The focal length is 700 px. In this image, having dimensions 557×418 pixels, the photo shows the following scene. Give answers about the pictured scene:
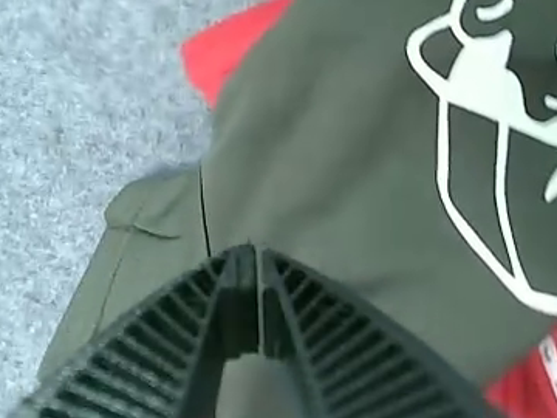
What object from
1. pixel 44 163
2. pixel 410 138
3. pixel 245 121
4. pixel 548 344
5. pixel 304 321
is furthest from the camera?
pixel 44 163

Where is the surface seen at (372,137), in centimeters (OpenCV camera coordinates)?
(3.3, -2.5, 24.4)

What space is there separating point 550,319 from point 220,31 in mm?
172

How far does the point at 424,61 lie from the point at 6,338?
23.2cm

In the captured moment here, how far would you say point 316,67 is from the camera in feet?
0.81

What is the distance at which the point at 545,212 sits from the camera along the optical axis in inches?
8.58

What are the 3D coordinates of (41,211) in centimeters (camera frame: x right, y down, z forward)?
(-11.1, 0.1, 33.1)

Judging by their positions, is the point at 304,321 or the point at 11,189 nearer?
the point at 304,321

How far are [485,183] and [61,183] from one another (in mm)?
195

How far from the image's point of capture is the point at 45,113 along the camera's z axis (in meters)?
0.33

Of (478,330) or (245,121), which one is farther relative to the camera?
(245,121)

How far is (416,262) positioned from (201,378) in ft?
0.47

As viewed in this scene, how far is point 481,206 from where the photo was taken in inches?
9.10

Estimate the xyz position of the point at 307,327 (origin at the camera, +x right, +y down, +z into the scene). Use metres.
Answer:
(0.004, 0.018, 0.110)

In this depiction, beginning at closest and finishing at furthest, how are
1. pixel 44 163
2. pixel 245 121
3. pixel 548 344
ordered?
pixel 548 344, pixel 245 121, pixel 44 163

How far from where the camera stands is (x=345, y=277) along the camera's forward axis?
0.25 meters

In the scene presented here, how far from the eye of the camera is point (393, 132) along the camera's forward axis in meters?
0.24

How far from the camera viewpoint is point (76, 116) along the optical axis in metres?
0.33

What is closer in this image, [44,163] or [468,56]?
[468,56]

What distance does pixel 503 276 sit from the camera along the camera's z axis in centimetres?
21.9

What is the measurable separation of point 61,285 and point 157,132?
84mm

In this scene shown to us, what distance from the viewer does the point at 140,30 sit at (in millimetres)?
317

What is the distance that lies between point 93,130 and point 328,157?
12.7cm
